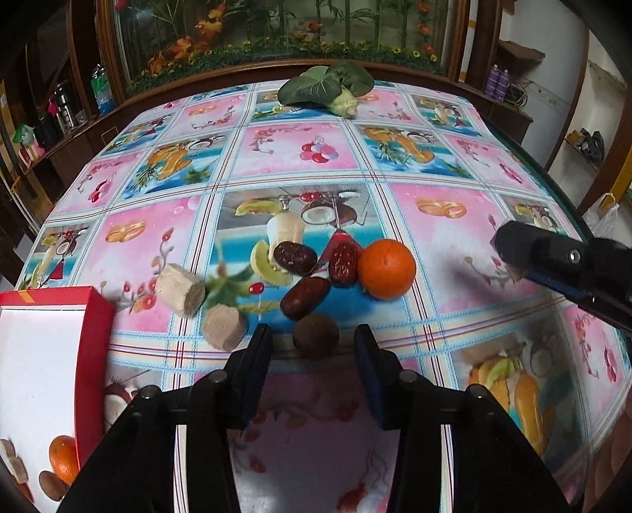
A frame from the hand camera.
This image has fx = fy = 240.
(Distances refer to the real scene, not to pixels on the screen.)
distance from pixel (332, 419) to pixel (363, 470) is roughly three centimetres
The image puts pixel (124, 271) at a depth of fifteen centimetres.
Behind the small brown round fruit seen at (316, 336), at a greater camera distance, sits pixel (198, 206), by eight centimetres.
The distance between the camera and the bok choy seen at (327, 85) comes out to twenty-seven centimetres.
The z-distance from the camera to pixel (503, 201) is twenty centimetres.
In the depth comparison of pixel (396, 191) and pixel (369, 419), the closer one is pixel (369, 419).
